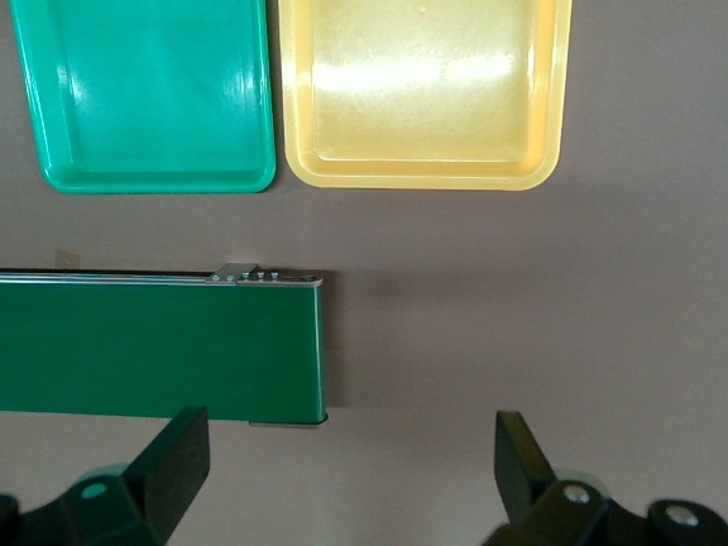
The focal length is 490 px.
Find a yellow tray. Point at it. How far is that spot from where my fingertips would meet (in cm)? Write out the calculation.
Where the fingertips would meet: pixel (356, 422), depth: about 16.4 cm
Yellow tray: pixel (426, 46), depth: about 47.3 cm
Ahead = object depth - fingertip depth = 47.3 - 16.4 = 30.9 cm
Right of the fingertips: about 4.8 cm
Down from the fingertips: about -25.2 cm
Distance = sqrt(ahead^2 + right^2 + down^2) = sqrt(30.9^2 + 4.8^2 + (-25.2)^2) = 40.2 cm
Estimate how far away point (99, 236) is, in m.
0.548
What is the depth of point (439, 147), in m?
0.496
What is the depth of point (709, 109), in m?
0.468
